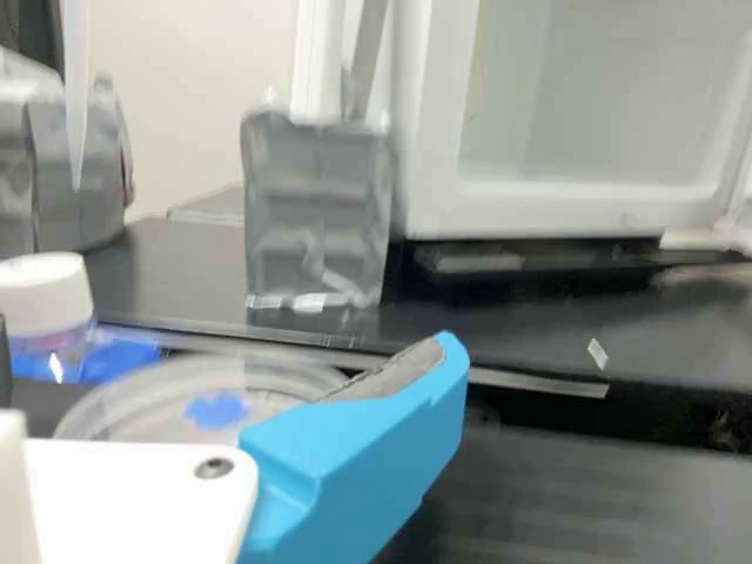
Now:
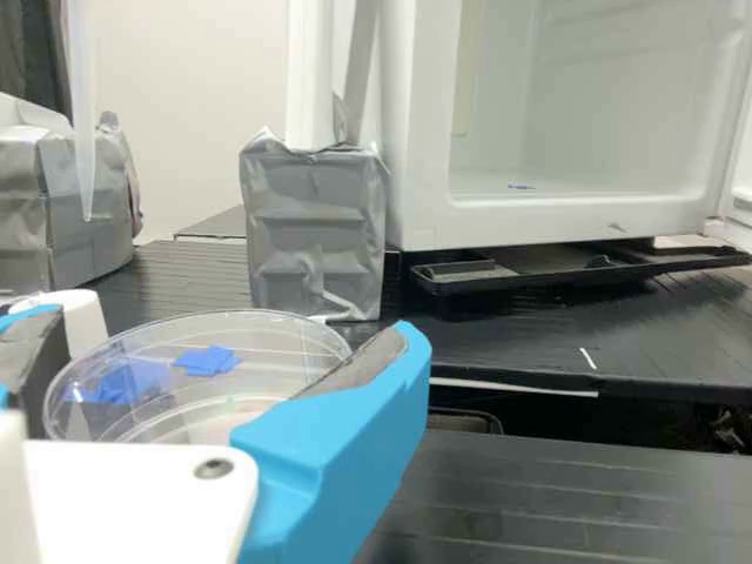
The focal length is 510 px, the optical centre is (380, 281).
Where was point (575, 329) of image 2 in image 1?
[581, 325]
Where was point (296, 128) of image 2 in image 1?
[302, 100]
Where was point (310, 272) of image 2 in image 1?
[310, 253]
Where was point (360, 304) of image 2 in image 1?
[360, 290]
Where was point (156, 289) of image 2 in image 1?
[147, 264]
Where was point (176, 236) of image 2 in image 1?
[170, 211]
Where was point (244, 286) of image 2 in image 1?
[240, 264]
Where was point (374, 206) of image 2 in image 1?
[380, 186]
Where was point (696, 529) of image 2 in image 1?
[716, 540]
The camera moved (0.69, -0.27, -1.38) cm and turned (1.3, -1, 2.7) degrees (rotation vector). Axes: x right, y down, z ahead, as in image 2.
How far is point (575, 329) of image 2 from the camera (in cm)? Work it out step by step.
Same point in image 1: (581, 325)
Lens distortion: small
With the camera's turn undone = (581, 325) rotated by (-1.3, 1, -2.7) degrees = (594, 327)
Shift in x = 594 - 575 = 19 px
Pixels from centre = 594 - 380 = 214 px
Depth = (focal length * move right - pixels from centre * move ahead) / shift = (510 * 0.69 - 214 * (-1.38)) / 19 = (351.9 - (-295.32)) / 19 = 647.22 / 19 = 34.1 cm
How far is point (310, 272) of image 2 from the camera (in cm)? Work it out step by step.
Same point in image 1: (310, 253)
Lens distortion: small
With the camera's turn undone = (310, 253) rotated by (-1.3, 1, -2.7) degrees = (318, 268)
Shift in x = 318 - 310 = 8 px, too small to triangulate
Depth by eye: about 33.9 cm
